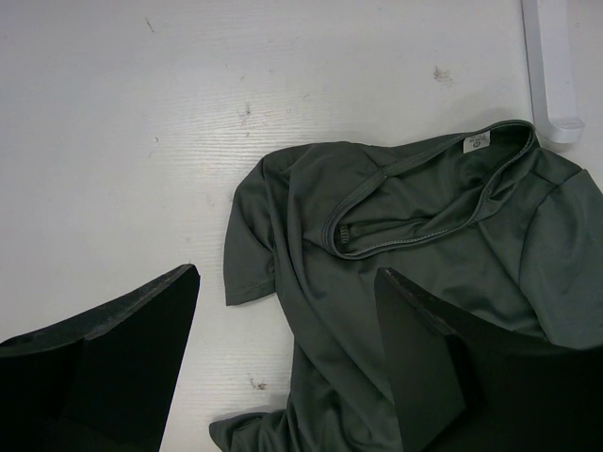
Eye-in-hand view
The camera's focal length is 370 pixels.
How far off is the point at (399,432) from whoever took this picture?
A) 0.34 m B) 0.53 m
A
the depth at the point at (220,43)?
A) 0.58 m B) 0.37 m
B
Estimate the camera's range to the point at (108,298).
A) 0.26 m B) 0.37 m C) 0.53 m D) 0.18 m
B
Guess how far the point at (421,306) is from the lens.
A) 0.02 m B) 0.10 m C) 0.06 m D) 0.04 m
B
Tell me how far into the scene the point at (443,212) sits, measured from the camera.
A) 0.19 m B) 0.10 m C) 0.35 m D) 0.64 m
C
Depth to the point at (297,48), please.
A) 0.36 m B) 0.08 m C) 0.17 m D) 0.04 m
A
